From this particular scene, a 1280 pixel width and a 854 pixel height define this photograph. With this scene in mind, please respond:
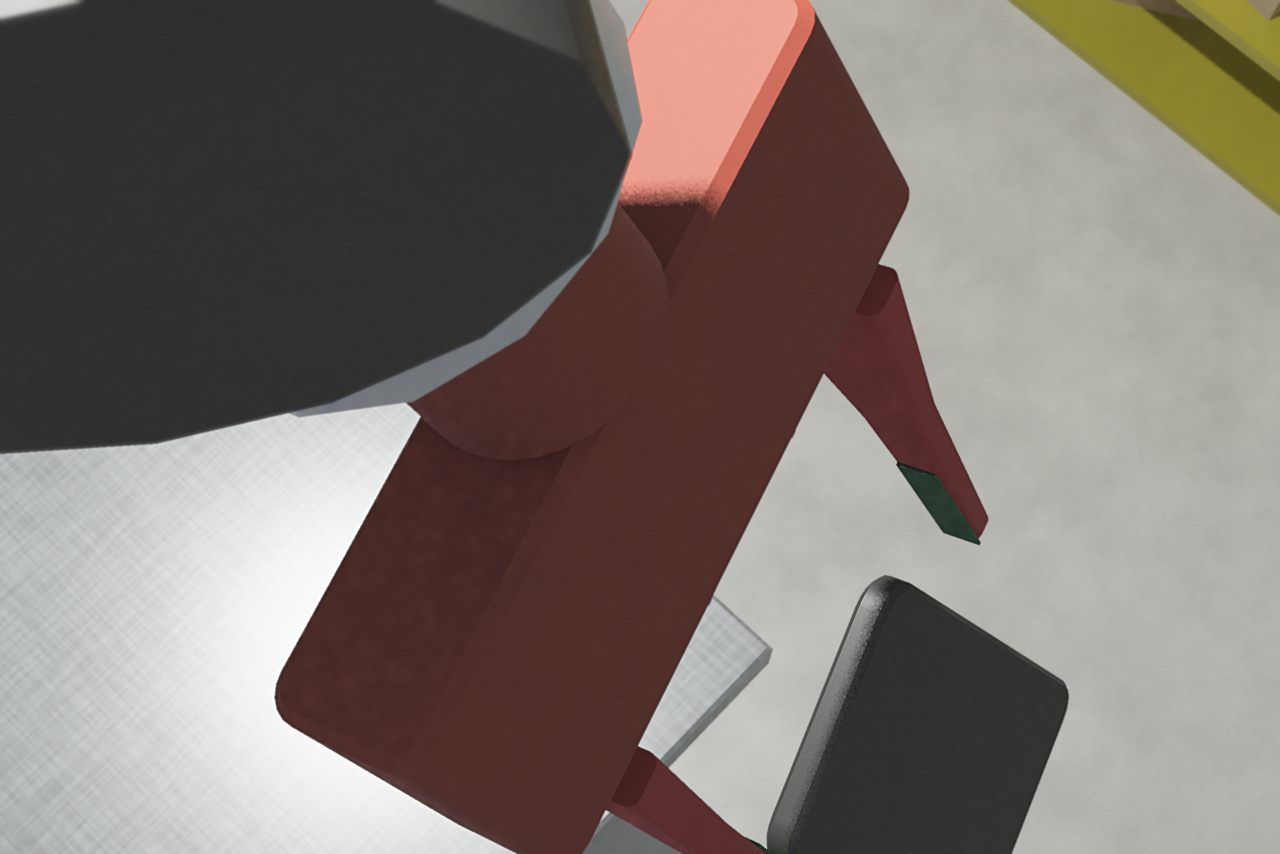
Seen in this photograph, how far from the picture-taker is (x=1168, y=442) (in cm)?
158.7

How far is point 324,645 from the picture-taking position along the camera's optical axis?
318mm

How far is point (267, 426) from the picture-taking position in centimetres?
90.0

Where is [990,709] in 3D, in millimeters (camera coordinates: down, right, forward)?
(71, 88, 524)

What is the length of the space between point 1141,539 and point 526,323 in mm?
1359

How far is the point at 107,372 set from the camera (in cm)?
23.1

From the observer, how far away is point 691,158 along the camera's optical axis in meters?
0.331

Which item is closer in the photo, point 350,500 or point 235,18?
point 235,18

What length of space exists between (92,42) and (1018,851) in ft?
4.554

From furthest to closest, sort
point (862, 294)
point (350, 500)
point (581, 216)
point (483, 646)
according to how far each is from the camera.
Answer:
point (350, 500), point (862, 294), point (483, 646), point (581, 216)

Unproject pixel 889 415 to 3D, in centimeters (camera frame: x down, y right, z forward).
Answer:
(-0.2, 5.2, 43.1)

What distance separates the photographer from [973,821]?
53.7cm

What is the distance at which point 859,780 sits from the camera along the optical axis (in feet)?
1.536

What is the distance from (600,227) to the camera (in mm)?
228

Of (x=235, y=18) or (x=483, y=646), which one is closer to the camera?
(x=235, y=18)

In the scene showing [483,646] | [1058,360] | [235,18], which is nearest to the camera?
[235,18]

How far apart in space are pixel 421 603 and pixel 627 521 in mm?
37

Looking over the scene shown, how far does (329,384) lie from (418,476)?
0.076 m

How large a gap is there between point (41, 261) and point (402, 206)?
0.036 metres

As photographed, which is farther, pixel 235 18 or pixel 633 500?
pixel 633 500

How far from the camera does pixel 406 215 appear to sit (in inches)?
8.41

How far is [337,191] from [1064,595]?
1.392m

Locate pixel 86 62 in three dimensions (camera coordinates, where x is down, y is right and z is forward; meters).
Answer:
(-0.030, -0.046, 0.173)
